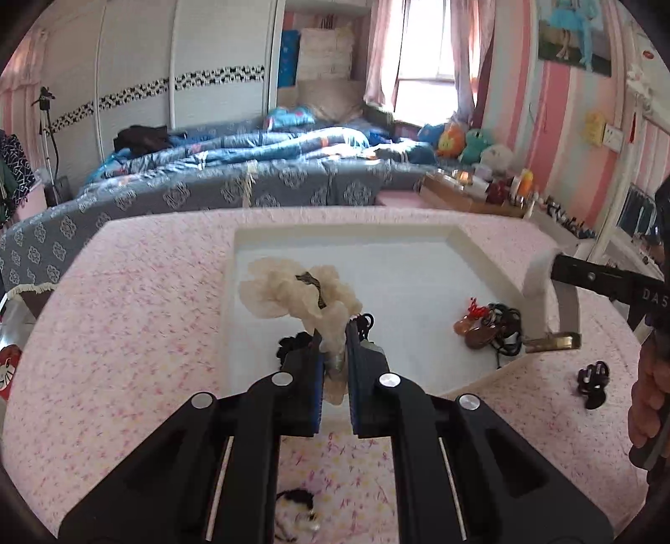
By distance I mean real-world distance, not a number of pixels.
distance from the point at (545, 318) to the point at (232, 104) is roughly 272.1 centimeters
The distance from the point at (285, 348) to the point at (165, 188) is 66.1 centimeters.
The point at (159, 341) lies at roughly 19.9 centimeters from the camera.
The camera is separated from the point at (165, 188) by 59.2 centimeters.
